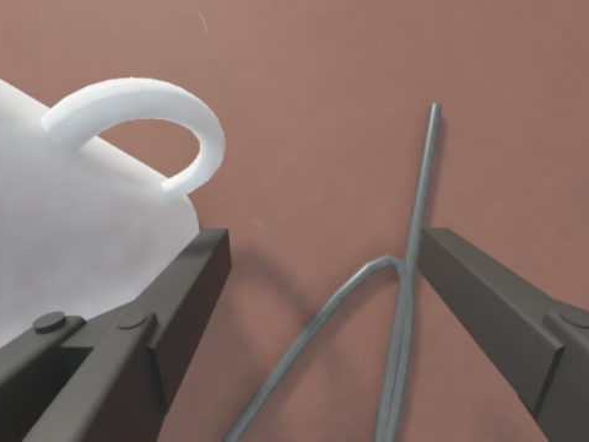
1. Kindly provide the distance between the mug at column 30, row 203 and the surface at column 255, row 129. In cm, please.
about 12.1 cm
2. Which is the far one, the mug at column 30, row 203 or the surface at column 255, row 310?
the surface at column 255, row 310
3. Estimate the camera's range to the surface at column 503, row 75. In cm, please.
about 16.6 cm
